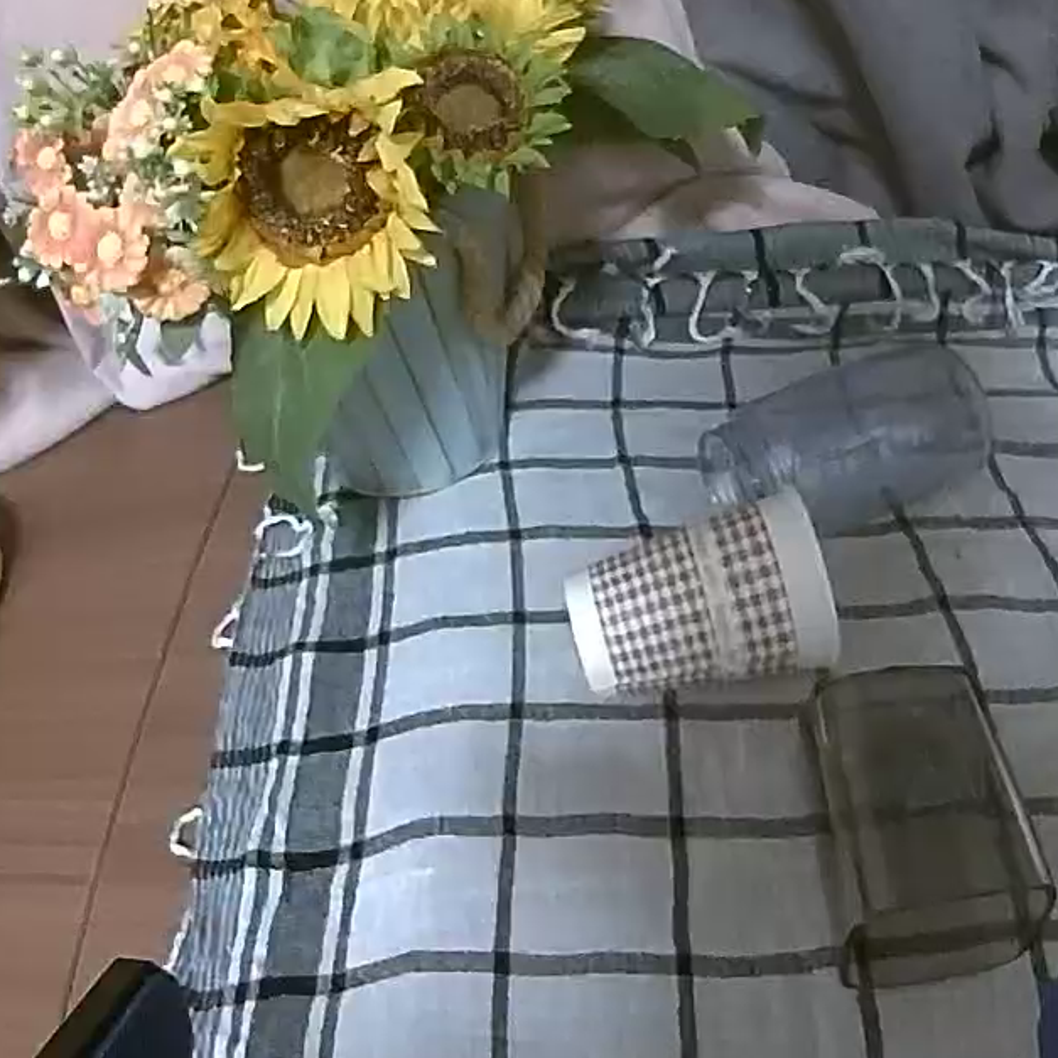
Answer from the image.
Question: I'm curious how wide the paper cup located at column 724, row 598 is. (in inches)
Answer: 2.3

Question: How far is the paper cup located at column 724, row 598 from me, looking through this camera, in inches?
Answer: 14.6

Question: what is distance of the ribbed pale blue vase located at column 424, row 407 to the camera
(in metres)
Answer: 0.469

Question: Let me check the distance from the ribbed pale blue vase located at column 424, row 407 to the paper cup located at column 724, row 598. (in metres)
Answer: 0.189

